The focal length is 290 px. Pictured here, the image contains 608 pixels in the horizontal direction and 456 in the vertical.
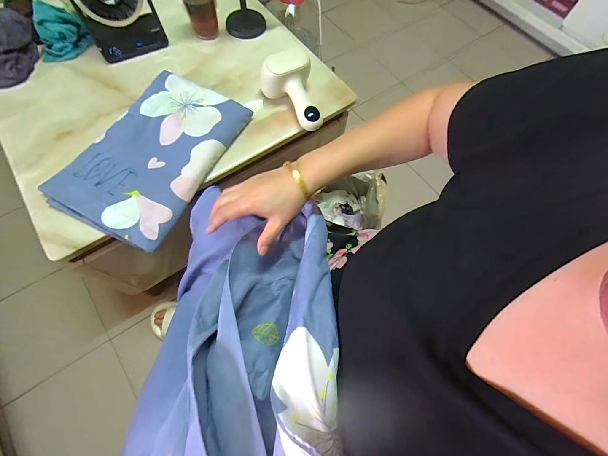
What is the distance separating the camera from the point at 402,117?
1.335 ft

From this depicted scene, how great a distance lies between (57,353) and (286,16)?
140.0 cm

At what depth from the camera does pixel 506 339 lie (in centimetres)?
19.9

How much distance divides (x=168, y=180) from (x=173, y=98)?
217 mm

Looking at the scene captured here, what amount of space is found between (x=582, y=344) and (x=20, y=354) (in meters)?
1.339

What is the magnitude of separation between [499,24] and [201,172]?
1.869 metres

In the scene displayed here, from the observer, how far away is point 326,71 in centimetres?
73.9

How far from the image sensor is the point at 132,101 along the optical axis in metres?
0.670

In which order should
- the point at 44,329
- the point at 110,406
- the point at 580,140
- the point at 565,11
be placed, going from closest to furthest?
the point at 580,140 < the point at 110,406 < the point at 44,329 < the point at 565,11

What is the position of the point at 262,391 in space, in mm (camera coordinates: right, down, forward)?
(-56, 217, 387)

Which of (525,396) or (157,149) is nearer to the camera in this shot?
(525,396)

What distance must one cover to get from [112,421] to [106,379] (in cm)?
11.3

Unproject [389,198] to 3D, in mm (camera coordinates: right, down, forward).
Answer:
(225, -77, 768)

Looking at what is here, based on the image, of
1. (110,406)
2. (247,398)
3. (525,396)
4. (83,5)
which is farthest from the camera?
(110,406)

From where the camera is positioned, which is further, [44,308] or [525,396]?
[44,308]

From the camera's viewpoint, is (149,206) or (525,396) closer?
(525,396)

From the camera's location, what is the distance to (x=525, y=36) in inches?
61.87

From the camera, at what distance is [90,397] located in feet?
2.719

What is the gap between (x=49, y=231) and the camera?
0.550 metres

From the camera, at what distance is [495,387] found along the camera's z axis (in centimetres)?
19.8

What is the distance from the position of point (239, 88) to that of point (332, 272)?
1.736 feet

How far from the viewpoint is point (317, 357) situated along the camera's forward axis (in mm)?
318

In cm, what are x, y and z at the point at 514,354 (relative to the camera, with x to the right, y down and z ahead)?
(14.0, 8.4, 19.3)
